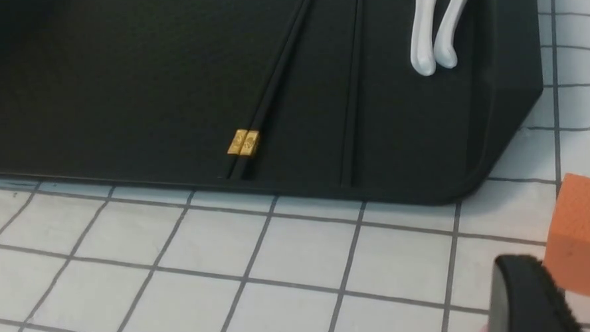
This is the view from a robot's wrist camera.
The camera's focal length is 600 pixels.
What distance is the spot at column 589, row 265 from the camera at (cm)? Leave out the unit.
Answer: 24.1
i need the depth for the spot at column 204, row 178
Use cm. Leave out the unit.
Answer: 34.6
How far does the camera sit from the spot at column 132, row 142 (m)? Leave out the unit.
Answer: 0.405
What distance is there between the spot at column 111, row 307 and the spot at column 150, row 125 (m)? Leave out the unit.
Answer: 0.143
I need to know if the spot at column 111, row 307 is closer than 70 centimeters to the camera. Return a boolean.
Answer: true
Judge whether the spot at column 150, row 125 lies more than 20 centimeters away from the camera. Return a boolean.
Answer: true
